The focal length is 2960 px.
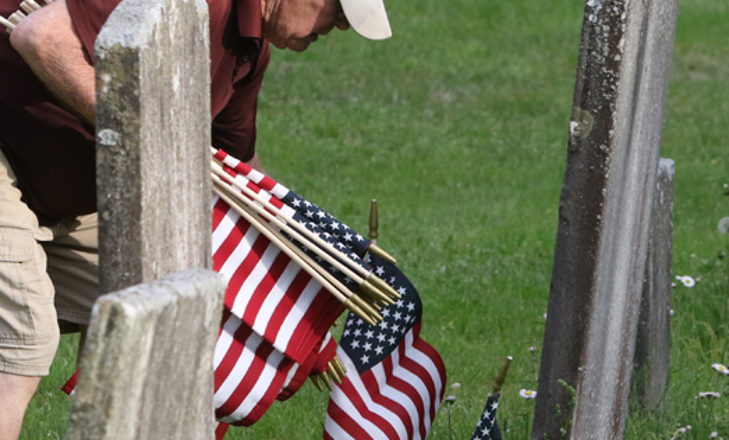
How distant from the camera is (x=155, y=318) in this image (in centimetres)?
400

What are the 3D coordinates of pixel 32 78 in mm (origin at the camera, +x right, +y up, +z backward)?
(-785, 335, -6990)

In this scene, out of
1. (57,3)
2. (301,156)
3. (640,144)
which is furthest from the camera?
(301,156)

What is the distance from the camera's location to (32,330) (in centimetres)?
707

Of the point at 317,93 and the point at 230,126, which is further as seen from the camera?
the point at 317,93

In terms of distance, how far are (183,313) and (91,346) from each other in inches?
12.4

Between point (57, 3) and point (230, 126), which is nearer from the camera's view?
point (57, 3)

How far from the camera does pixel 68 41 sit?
6408mm

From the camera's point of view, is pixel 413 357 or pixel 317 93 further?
pixel 317 93

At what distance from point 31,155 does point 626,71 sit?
57.4 inches

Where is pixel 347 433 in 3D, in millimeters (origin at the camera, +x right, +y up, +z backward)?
(-44, -563, -7785)

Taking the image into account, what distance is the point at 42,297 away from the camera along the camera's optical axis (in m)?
7.17

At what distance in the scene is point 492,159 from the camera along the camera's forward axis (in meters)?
18.3

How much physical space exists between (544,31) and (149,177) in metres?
20.8

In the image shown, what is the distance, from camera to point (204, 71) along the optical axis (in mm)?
5284

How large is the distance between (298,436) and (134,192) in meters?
4.80

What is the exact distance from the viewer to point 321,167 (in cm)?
1706

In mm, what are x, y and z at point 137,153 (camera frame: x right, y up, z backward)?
(-370, 108, -4812)

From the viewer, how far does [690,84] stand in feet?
74.8

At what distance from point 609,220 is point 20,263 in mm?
1434

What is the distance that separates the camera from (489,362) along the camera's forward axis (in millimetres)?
11132

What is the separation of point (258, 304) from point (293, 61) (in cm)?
1543

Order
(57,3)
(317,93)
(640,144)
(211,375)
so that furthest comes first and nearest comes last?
(317,93)
(640,144)
(57,3)
(211,375)
